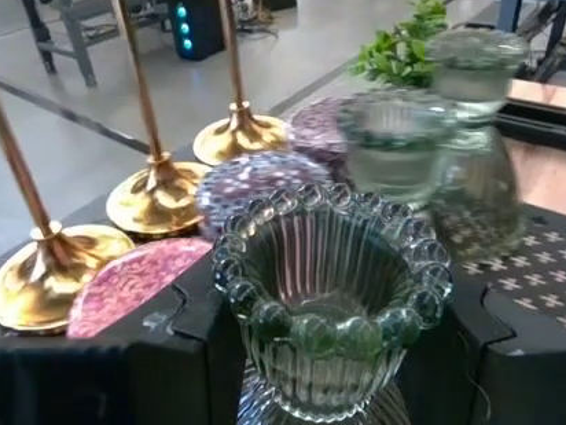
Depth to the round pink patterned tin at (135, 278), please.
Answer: 15.5 cm
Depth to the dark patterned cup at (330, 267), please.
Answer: 9.8 cm
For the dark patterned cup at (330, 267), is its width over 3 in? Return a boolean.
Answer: false
